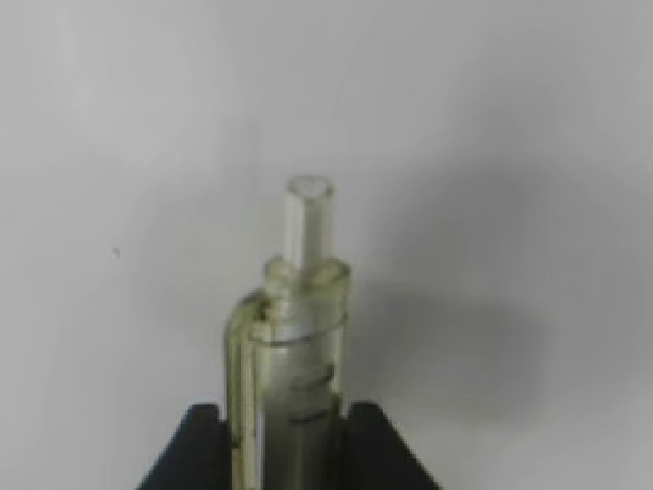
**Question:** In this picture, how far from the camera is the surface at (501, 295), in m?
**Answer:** 0.130 meters.

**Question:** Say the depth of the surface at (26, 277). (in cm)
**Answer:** 13.0 centimeters.

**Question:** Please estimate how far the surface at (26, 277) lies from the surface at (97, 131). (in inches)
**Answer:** 1.1 inches.

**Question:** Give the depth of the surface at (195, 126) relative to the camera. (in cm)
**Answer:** 12.0 centimeters.

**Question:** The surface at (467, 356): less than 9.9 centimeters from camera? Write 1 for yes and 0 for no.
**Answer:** 0

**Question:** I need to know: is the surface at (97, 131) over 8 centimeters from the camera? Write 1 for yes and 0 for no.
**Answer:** 1

